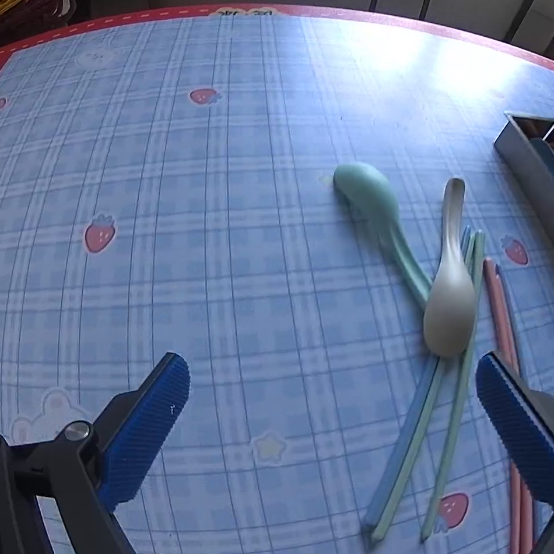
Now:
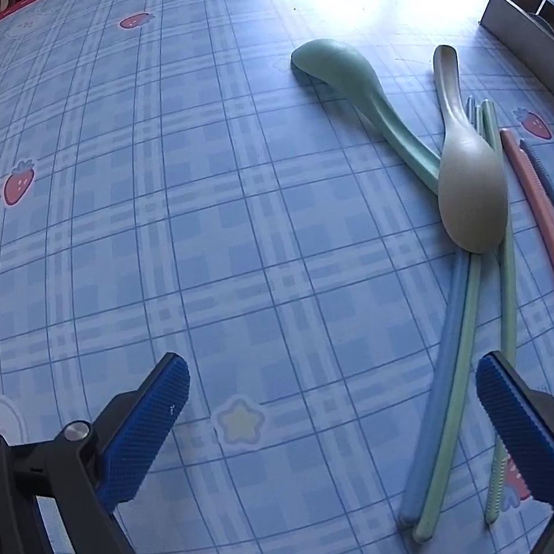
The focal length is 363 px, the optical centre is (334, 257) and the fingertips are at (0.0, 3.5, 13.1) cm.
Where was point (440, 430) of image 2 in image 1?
[398, 469]
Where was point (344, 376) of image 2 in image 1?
[342, 427]
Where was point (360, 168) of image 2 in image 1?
[373, 283]
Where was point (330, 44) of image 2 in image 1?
[367, 172]
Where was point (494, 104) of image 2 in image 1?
[485, 234]
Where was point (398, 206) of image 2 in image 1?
[395, 316]
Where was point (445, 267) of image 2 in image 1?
[419, 364]
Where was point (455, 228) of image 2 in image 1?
[431, 338]
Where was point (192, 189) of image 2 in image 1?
[251, 280]
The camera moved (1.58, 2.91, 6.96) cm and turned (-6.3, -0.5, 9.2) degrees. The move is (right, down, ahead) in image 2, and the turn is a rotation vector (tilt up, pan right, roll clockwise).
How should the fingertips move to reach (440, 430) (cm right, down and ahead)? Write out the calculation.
Same point in image 1: (398, 469)
Lens distortion: too large to triangulate
Depth ≈ 12.2 cm
Right of the camera ≈ 4.0 cm
Down from the camera ≈ 6.6 cm
Offset = (right, down, depth) − fingertips = (4.0, 6.6, 12.2) − (0.0, 3.5, 13.1) = (4.0, 3.1, -0.9) cm
Between the fingers? no
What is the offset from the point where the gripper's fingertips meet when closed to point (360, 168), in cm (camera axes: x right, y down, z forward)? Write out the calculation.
Same point in image 1: (373, 283)
Lens distortion: small
With the camera's turn undone = (373, 283) rotated by (6.3, 0.5, -9.2) degrees = (377, 236)
Parallax in y = 236 − 168 = 68 px
Pixels from centre = 236 − 257 = -21 px
Depth = (focal length × move down − pixels from centre × move ahead) ÷ parallax = (363 × 2.91 − (-21) × 6.96) ÷ 68 = (1056.33 − (-146.16)) ÷ 68 = 1202.49 ÷ 68 = 17.7 cm
Right of the camera = (x − centre x) × depth ÷ focal length = (360 − 334) × 17.7 ÷ 363 = 1.3 cm
Down from the camera = (y − centre y) × depth ÷ focal length = (168 − 257) × 17.7 ÷ 363 = -4.3 cm
Offset = (right, down, depth) − fingertips = (1.3, -4.3, 17.7) − (0.0, 3.5, 13.1) = (1.3, -7.8, 4.6) cm
Between the fingers? no
